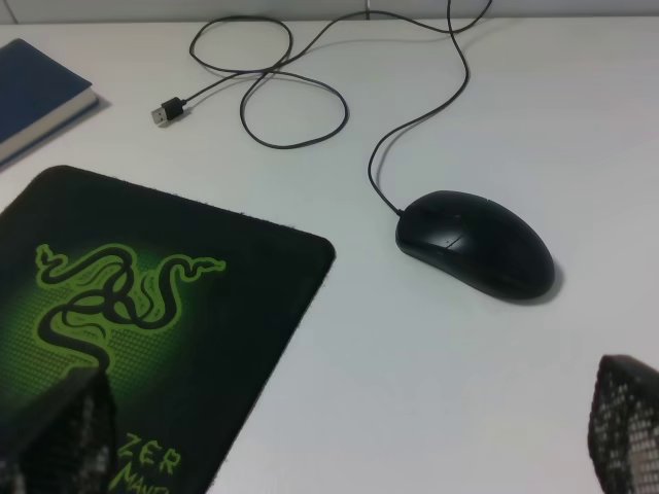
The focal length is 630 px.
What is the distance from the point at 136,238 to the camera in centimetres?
48.7

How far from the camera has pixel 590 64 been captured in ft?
1.865

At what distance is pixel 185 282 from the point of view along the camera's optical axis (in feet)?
1.494

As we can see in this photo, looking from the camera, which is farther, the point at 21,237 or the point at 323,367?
the point at 21,237

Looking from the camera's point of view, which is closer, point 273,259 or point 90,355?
point 90,355

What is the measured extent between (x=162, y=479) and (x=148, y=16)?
50.9 centimetres

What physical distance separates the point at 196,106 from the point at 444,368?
34.3cm

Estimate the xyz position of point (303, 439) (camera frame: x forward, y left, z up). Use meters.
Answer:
(0.376, 0.017, -0.115)

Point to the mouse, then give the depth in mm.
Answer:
(474, 244), 414 mm

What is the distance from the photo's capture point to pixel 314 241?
0.469 metres

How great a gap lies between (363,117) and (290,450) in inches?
11.77

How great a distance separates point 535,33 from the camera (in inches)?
23.85

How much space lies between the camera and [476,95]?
1.825 ft

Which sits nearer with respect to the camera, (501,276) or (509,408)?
(509,408)

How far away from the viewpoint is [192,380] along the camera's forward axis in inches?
15.94

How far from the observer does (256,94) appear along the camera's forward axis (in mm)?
589

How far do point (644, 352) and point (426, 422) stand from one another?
0.143 metres

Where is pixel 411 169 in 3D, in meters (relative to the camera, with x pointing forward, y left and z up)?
(0.506, -0.064, 0.063)
